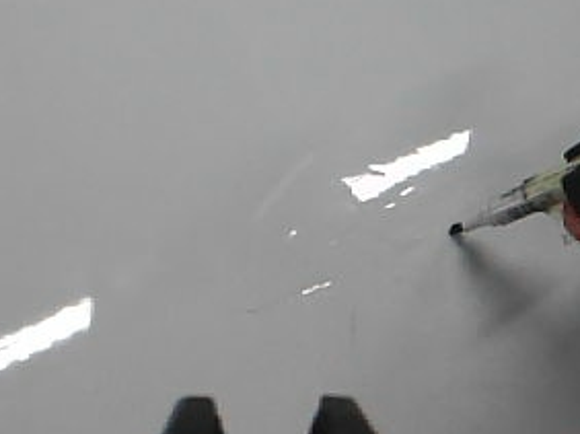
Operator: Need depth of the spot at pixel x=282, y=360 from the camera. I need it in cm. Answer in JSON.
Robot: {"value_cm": 44.1}
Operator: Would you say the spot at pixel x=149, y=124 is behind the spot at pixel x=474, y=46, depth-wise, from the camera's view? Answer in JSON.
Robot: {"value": false}
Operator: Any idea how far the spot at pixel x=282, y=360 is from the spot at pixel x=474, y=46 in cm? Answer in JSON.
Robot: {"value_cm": 20.8}
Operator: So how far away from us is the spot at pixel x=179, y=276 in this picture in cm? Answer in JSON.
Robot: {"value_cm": 42.5}
